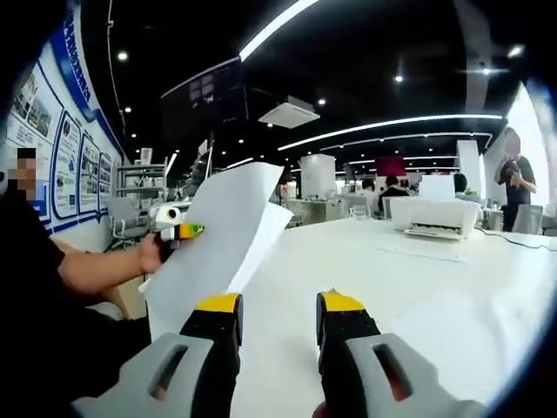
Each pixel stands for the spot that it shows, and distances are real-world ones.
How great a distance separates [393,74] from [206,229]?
130.04 inches

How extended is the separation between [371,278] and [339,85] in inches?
129.81

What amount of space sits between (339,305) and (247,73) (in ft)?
10.20

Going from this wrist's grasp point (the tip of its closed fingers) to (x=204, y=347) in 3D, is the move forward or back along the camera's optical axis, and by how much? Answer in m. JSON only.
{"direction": "back", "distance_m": 0.076}

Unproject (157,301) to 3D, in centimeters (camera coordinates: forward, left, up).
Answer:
(21.7, 19.3, -14.2)

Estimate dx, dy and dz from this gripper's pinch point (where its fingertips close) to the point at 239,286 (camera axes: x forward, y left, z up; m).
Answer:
(0.078, 0.058, -0.034)

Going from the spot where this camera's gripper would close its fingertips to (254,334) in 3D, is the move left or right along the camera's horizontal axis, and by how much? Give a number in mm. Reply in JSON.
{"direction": "left", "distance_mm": 40}

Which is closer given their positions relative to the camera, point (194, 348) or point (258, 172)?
point (194, 348)

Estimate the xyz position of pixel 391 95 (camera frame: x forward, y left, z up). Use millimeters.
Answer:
(2414, -2083, 2161)

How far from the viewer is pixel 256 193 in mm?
284

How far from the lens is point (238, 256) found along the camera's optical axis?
0.23 meters

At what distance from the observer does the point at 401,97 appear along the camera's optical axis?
2.37 metres

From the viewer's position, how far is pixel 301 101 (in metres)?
2.97

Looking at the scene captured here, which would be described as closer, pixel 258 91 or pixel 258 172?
pixel 258 172

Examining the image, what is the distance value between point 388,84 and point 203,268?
11.586 ft

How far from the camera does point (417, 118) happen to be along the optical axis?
9.031ft

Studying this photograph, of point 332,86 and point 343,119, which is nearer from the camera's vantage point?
point 332,86

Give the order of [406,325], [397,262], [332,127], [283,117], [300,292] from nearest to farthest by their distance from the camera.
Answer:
[406,325] < [300,292] < [397,262] < [283,117] < [332,127]

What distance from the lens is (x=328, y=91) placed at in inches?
107.13

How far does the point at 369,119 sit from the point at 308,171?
8.958 ft

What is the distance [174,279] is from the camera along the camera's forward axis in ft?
0.85

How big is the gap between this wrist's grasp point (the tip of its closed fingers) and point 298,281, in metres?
0.21

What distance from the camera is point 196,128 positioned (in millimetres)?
808

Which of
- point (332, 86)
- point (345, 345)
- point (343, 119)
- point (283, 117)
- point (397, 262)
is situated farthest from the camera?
point (343, 119)

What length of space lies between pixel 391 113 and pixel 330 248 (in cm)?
410.0

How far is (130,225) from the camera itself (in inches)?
79.68

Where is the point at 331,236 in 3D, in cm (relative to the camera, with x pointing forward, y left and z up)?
(68.4, -20.1, -9.5)
